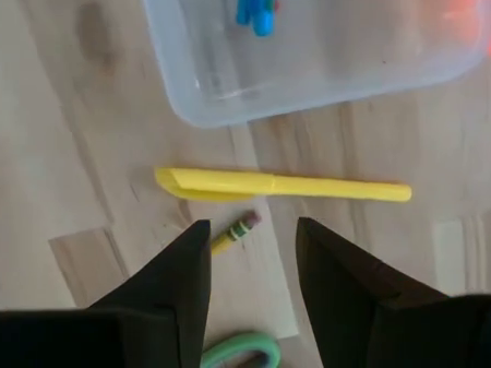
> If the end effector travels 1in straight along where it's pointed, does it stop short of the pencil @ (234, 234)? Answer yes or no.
yes
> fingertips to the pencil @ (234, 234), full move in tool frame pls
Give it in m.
Using the gripper's own axes, the move from the fingertips to the pencil @ (234, 234) is 0.002m left, 0.047m down and 0.079m forward.
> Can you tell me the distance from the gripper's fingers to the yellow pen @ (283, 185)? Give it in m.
Measured at the fingertips, my distance to the yellow pen @ (283, 185) is 0.085m.
